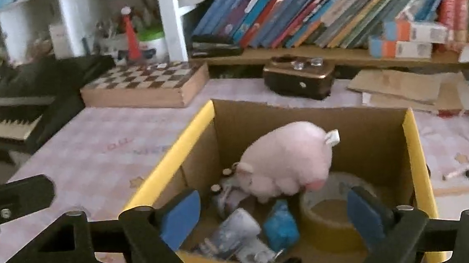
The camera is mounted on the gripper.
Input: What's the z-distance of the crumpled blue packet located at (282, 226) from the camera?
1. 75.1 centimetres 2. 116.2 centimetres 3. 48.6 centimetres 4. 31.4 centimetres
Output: 4. 31.4 centimetres
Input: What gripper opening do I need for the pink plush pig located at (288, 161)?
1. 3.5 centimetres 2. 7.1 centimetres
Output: 2. 7.1 centimetres
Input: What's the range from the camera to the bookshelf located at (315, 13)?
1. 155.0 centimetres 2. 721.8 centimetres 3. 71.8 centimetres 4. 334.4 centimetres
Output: 3. 71.8 centimetres
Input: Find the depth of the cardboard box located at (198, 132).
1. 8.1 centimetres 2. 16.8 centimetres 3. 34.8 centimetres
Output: 3. 34.8 centimetres
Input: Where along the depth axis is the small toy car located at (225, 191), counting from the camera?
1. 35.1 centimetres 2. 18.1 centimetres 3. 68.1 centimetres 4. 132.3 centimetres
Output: 1. 35.1 centimetres
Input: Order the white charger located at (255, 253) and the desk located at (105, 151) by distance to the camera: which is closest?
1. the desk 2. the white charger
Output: 2. the white charger
